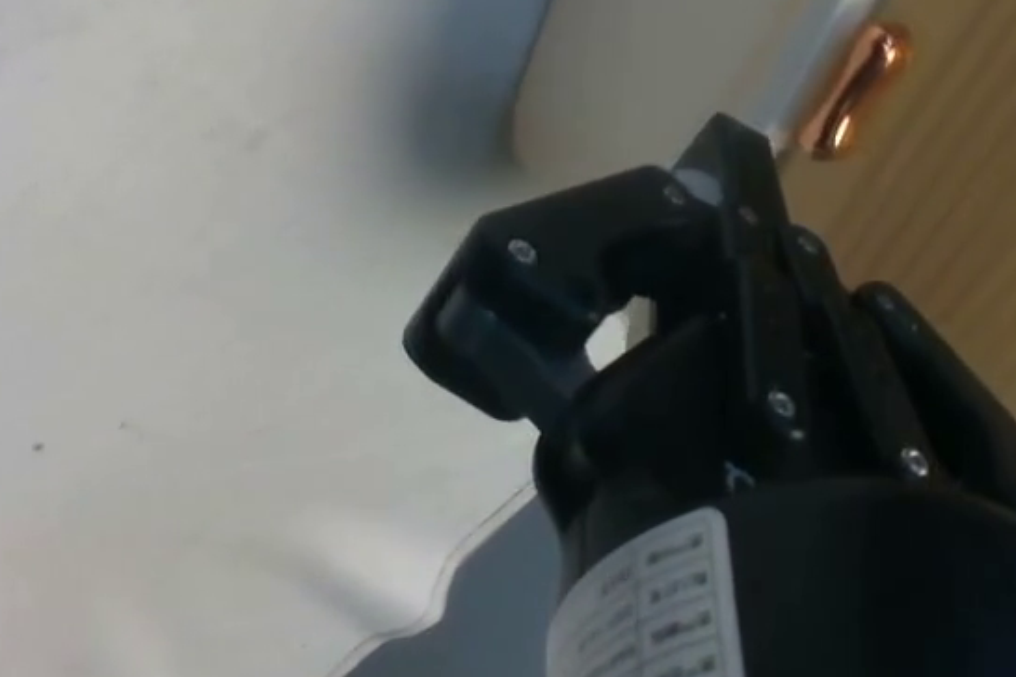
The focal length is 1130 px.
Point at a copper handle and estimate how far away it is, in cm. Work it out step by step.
Position in the image: (858, 84)
Edge pixels: (811, 156), (899, 25)
Span in the image = √((899 - 811)² + (156 - 25)²) = 158 px
Actual span ≈ 4.5 cm
Depth = focal length × actual span / span in the image = 1130 × 4.5 / 158 = 32.2 cm
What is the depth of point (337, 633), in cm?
77.4
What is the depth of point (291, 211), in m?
0.457
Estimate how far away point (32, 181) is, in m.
0.382
